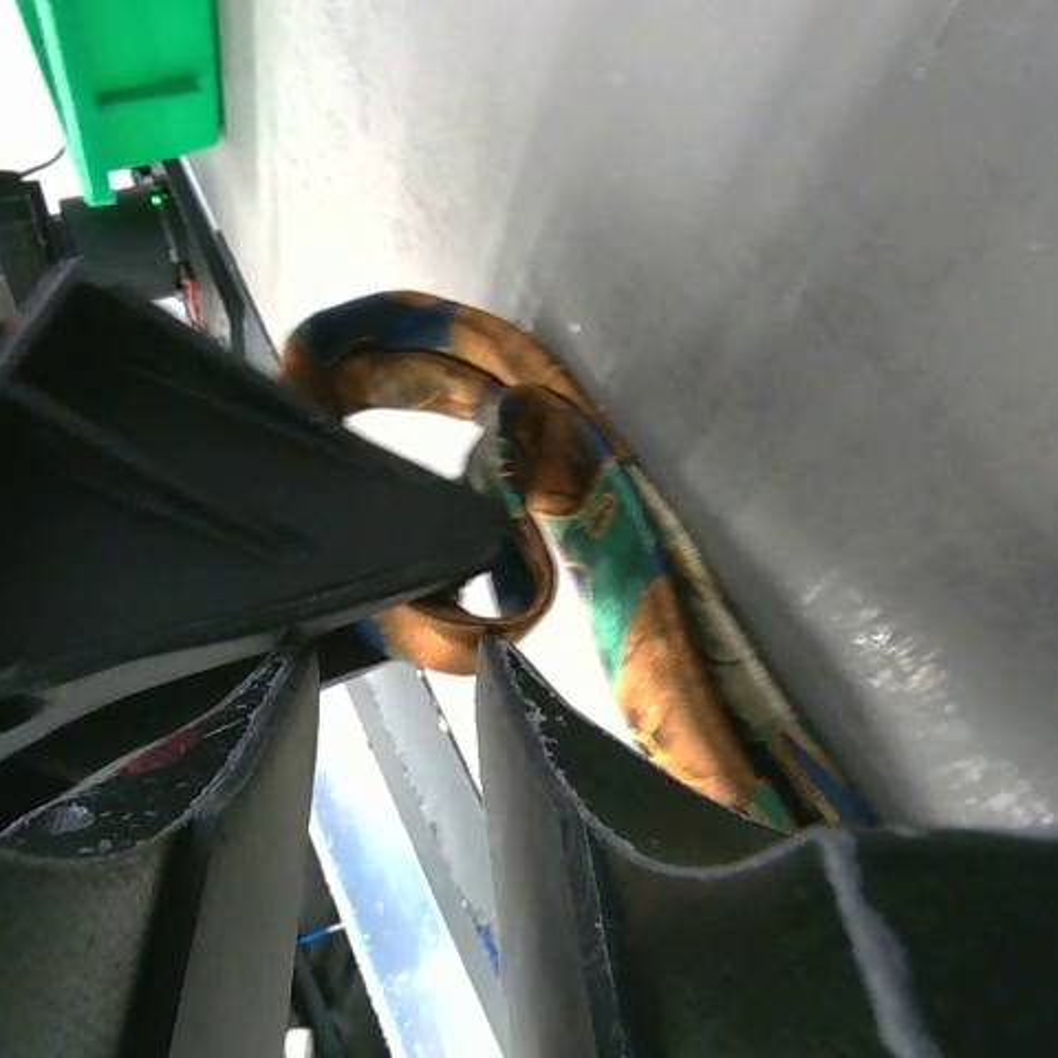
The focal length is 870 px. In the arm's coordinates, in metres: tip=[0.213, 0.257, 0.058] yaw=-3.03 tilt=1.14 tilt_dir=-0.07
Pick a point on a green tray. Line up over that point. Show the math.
Green tray: pixel (133, 78)
Going straight down, the gripper lands at: (509, 615)
Offset right in the image ≈ -0.277 m
Offset up in the image ≈ 0.033 m
Image right, in the arm's axes = (cos(yaw), sin(yaw)) = (cos(-3.03), sin(-3.03)) = (-0.994, -0.111)
Image up, in the arm's axes = (-sin(yaw), cos(yaw)) = (0.111, -0.994)
Move = offset right × image right + offset up × image up = -0.277 × (-0.994, -0.111) + 0.033 × (0.111, -0.994) = (0.279, -0.002) m
Target = tip + move = (0.213, 0.257) + (0.279, -0.002) = (0.492, 0.255) m
Distance to move = √(0.279² + (-0.002)²) = 0.279 m
Already lined up (within 0.02 m)? 0.279 ≥ 0.02, so no
